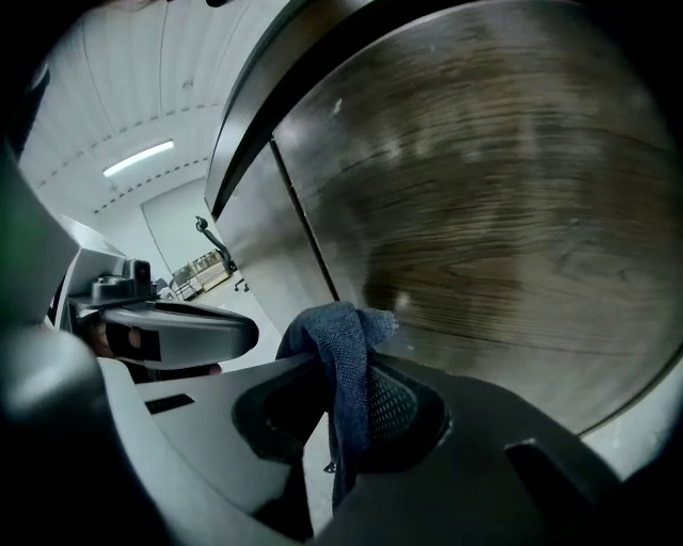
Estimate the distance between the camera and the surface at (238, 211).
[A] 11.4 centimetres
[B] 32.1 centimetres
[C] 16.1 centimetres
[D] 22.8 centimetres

D

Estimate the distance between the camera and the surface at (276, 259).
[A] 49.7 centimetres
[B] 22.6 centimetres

B

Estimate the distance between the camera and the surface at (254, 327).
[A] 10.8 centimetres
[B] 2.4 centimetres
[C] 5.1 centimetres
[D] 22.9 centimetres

A

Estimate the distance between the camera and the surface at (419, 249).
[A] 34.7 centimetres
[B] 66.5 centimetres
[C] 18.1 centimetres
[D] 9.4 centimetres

D

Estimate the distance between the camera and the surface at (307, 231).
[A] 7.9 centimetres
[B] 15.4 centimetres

B

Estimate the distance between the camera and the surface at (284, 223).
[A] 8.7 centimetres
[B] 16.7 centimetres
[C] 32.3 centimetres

B

